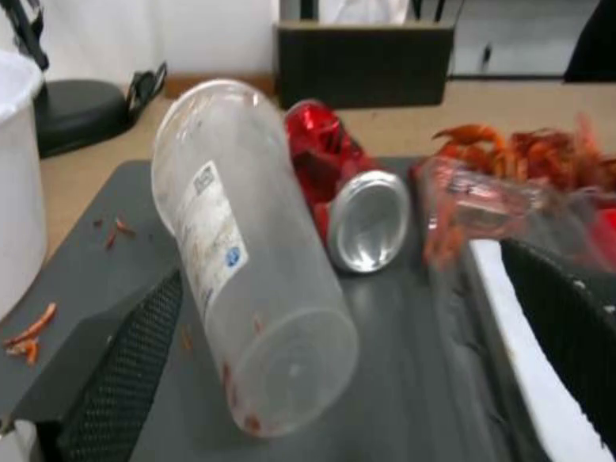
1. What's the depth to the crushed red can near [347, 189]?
0.230 m
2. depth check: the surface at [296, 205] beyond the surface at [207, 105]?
no
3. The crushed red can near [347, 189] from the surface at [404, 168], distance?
0.159 m
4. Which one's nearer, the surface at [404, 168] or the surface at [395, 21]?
the surface at [404, 168]
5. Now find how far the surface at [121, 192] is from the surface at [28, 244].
0.106 m
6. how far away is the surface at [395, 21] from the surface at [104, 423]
0.529 m
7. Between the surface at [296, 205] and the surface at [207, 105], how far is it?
0.075 m
